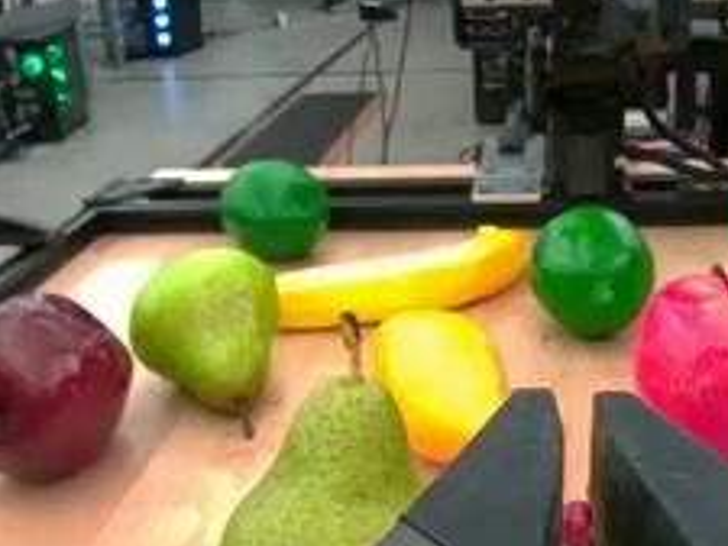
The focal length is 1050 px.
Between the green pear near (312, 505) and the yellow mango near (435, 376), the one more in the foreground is the green pear.
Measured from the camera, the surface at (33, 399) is 0.441 m away.
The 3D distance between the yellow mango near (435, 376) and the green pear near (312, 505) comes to 0.134 m.
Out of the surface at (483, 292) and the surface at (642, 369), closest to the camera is the surface at (642, 369).
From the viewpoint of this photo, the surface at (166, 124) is 4.878 m away.
